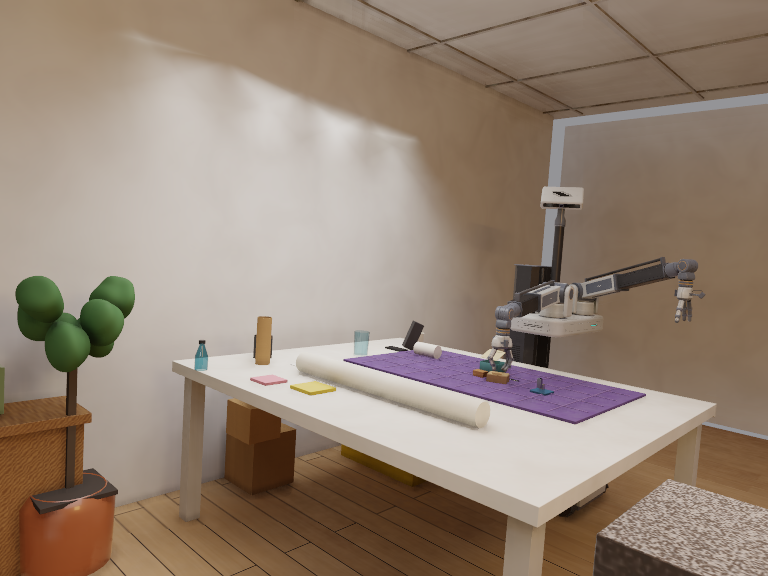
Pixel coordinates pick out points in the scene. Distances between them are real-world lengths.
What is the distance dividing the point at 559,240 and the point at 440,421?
1.594 meters

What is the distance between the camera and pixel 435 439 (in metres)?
1.711

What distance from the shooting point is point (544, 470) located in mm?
1515

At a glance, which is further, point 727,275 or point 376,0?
point 727,275

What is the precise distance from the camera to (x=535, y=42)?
353.9 centimetres

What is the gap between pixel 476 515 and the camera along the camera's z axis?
2829 millimetres

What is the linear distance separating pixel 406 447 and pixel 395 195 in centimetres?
249.4

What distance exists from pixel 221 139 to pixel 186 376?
4.040 feet

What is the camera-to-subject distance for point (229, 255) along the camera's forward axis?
298.1cm

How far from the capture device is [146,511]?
8.699ft

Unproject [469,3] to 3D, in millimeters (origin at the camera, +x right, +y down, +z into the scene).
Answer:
(467, -1555, 3053)

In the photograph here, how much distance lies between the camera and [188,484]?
100.95 inches

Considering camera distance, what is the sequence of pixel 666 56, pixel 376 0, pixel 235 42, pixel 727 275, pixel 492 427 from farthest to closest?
1. pixel 727 275
2. pixel 666 56
3. pixel 376 0
4. pixel 235 42
5. pixel 492 427

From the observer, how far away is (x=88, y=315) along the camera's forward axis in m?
2.035

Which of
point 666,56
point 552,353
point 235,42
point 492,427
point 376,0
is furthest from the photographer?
point 552,353

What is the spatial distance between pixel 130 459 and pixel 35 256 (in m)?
1.053

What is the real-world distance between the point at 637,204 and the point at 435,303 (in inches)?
94.31

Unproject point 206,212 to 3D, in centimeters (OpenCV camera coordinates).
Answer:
(-91.0, -38.7, 286.3)

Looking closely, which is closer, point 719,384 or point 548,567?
point 548,567

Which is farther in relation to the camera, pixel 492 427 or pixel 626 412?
pixel 626 412

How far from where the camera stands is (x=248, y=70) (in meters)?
2.960

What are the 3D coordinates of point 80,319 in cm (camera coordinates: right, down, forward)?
(-114.0, 11.8, 209.9)

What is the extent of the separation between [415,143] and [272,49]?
126.1 centimetres
